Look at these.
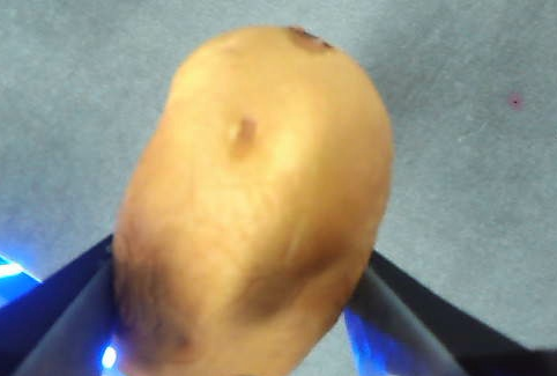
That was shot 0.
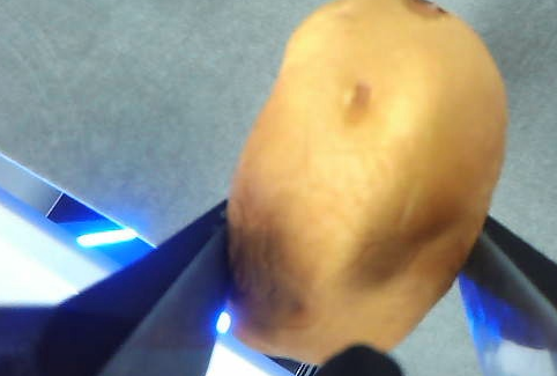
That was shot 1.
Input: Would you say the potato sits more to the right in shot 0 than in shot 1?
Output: no
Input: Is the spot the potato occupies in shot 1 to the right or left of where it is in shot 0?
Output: right
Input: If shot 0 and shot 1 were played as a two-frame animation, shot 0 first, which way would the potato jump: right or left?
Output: right
